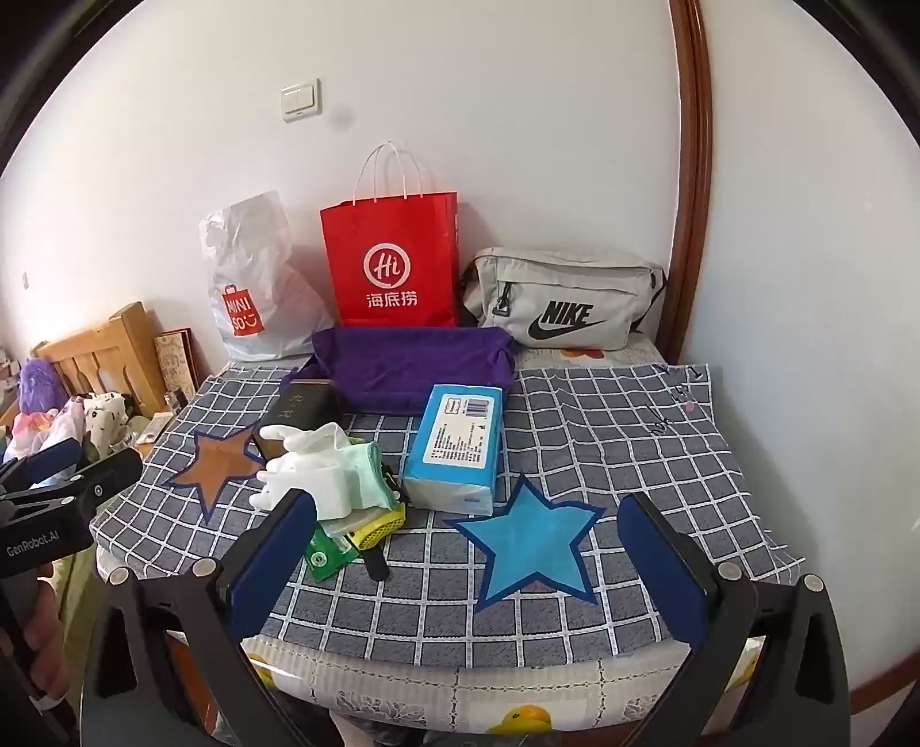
**Is the blue tissue pack @ (452, 462) more than 60 millimetres wide, edge to edge? Return JSON.**
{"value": true}

**I'd like to know the distance between the purple towel @ (381, 369) and the blue tissue pack @ (452, 462). Report lengths in mm. Return JSON.**
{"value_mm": 293}

